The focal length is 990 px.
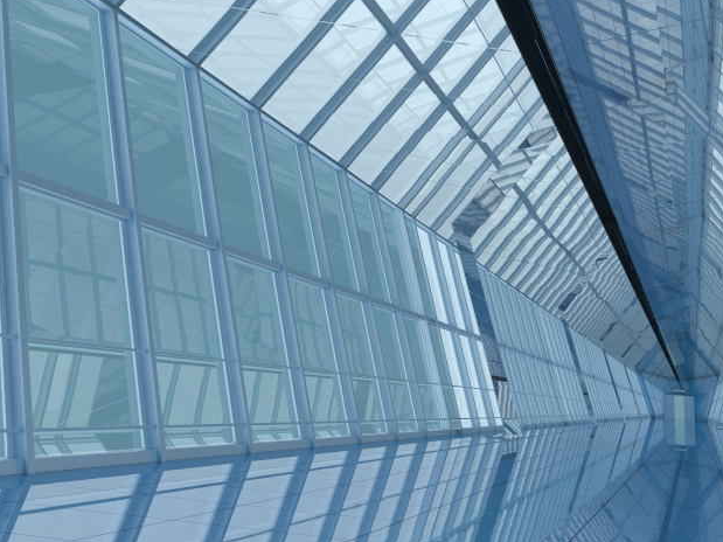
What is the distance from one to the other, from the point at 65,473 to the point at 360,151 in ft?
28.4

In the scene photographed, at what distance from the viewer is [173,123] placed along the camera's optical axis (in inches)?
1570

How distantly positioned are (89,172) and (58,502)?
3620 cm

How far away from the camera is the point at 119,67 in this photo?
1037 cm

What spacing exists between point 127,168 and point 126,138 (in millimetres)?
315

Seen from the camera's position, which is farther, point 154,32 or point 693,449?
point 693,449

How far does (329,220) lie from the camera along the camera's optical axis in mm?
36185

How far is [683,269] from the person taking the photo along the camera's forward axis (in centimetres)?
2289

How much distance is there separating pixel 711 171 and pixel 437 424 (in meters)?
23.8

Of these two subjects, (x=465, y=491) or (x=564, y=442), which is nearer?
(x=465, y=491)

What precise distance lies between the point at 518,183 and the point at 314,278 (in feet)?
11.0

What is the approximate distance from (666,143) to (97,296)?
2984cm

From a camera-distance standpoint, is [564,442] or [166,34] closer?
[166,34]

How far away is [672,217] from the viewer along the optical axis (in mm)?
16552

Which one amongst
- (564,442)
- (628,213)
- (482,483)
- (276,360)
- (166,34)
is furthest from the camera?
(276,360)

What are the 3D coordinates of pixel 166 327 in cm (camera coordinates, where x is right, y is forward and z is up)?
(-669, 3568, -179)

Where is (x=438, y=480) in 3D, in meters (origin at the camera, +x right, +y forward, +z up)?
(0.70, 9.62, -1.82)

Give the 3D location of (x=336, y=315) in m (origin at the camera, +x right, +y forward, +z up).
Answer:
(-0.37, 15.68, -0.63)

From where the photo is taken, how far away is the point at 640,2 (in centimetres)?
745

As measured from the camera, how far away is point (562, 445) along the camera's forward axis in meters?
19.4

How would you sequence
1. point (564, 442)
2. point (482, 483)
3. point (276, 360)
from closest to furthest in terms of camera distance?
point (482, 483) → point (564, 442) → point (276, 360)

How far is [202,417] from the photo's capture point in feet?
111

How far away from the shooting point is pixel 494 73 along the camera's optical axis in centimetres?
922
